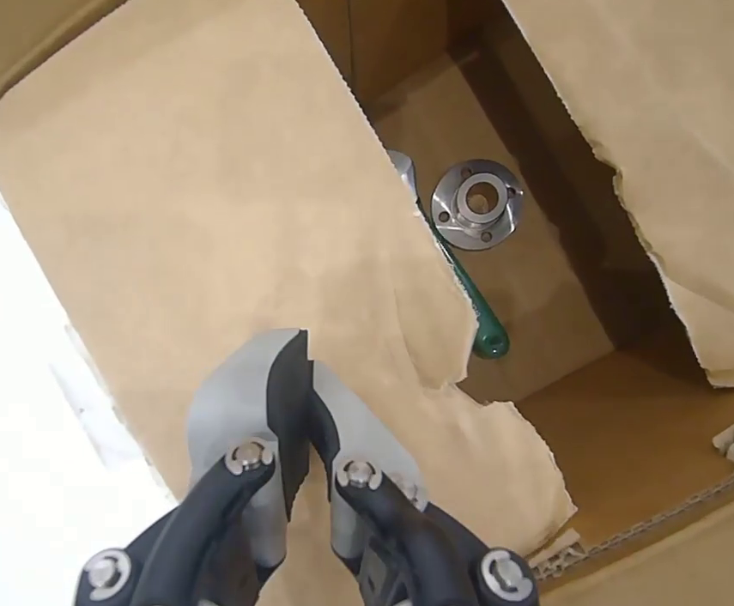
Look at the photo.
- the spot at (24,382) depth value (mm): 285
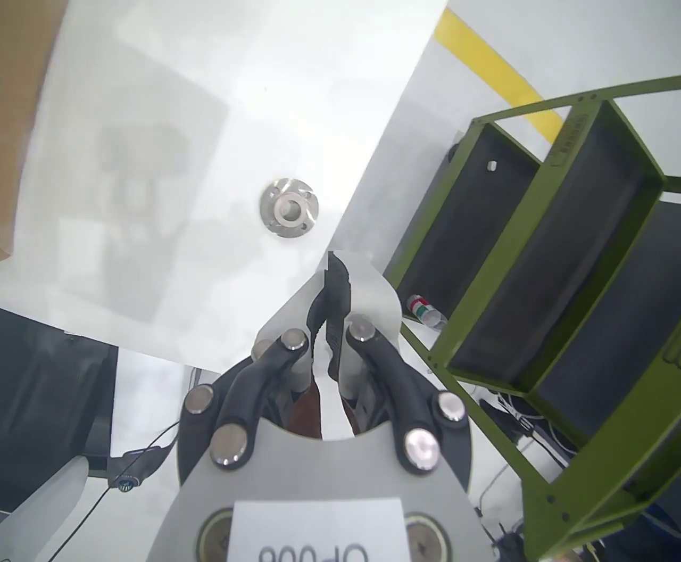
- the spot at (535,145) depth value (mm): 931
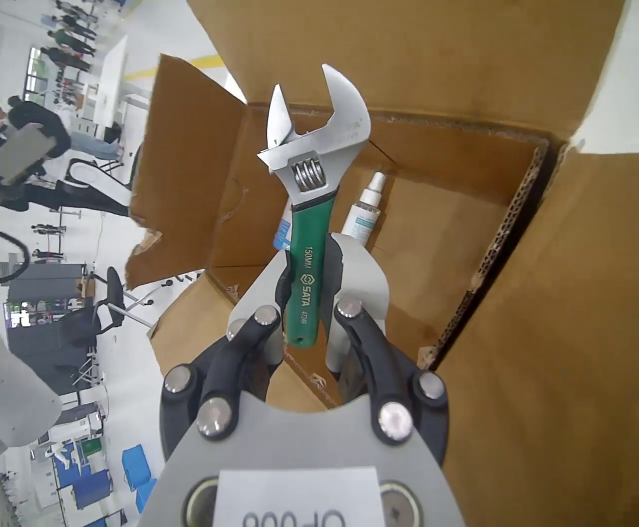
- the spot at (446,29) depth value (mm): 108
